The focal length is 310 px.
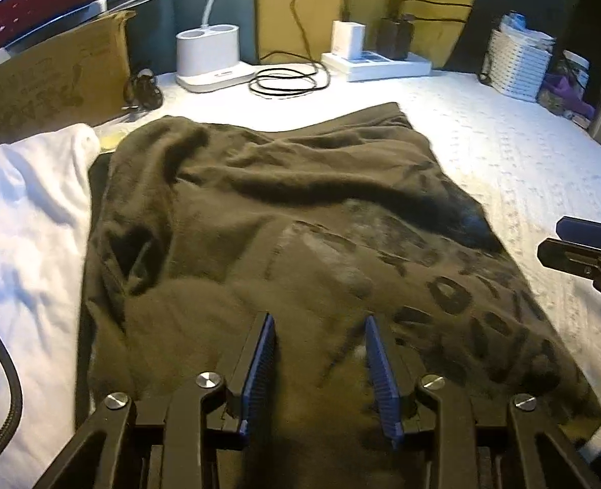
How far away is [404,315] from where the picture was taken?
0.129 meters

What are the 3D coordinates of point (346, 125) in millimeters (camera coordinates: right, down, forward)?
(42, -111, 274)

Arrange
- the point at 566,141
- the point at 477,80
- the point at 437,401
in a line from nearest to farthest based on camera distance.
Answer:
the point at 437,401 → the point at 566,141 → the point at 477,80

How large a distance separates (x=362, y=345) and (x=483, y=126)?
0.375m

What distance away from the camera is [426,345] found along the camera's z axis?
0.399 ft

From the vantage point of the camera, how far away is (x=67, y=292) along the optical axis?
0.149 m

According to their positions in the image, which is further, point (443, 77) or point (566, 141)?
point (443, 77)

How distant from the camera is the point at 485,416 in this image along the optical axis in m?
0.062

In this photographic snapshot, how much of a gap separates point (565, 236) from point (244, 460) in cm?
25.1

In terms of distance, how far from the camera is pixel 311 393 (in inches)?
4.27

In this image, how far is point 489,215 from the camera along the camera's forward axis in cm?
23.7

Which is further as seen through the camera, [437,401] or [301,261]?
[301,261]

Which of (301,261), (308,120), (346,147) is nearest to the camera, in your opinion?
(301,261)

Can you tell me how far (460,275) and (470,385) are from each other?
0.062 m

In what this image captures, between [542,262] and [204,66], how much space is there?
0.449 metres

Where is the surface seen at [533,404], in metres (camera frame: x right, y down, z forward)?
(0.060, 0.043, 0.057)

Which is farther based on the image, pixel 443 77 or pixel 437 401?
pixel 443 77

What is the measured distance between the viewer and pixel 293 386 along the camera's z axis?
11.1 centimetres

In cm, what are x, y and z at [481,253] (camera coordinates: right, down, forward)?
(11.5, 0.6, 17.5)

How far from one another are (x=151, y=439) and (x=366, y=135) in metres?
0.262

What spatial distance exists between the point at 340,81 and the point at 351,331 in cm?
39.1

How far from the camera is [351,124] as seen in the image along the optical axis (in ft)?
0.910

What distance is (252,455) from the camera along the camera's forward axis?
0.092 metres
